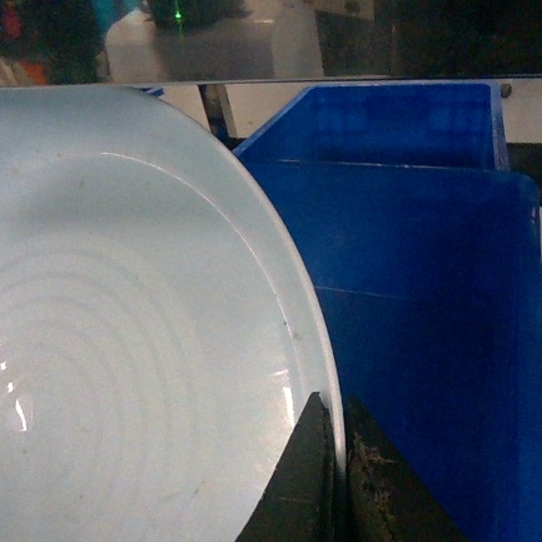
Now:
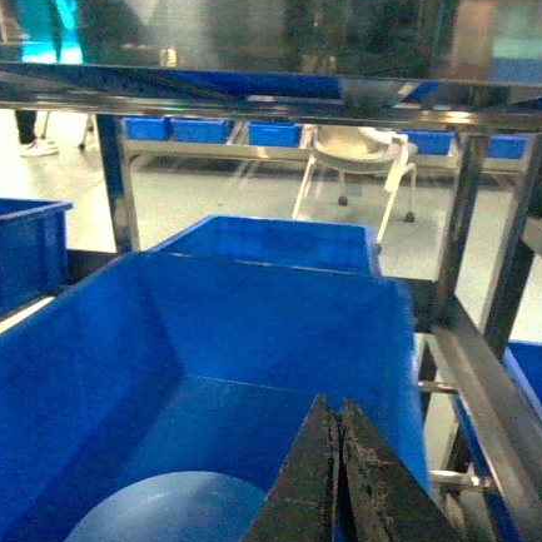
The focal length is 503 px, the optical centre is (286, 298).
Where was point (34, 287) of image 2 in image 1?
hidden
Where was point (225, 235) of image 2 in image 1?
[325, 109]
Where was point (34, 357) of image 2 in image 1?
hidden
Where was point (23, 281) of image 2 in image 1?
hidden
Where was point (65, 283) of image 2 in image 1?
hidden
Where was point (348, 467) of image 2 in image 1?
on the gripper
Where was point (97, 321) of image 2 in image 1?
hidden
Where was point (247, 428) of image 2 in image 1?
[349, 340]
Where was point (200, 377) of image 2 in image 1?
hidden
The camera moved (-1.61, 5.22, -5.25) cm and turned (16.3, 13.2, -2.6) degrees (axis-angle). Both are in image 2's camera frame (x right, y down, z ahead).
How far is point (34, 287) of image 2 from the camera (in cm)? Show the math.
Match in image 1: hidden, so can't triangulate
Depth ≈ 100.2 cm
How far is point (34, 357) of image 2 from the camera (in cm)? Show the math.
Match in image 1: hidden, so can't triangulate
Depth ≈ 42.5 cm
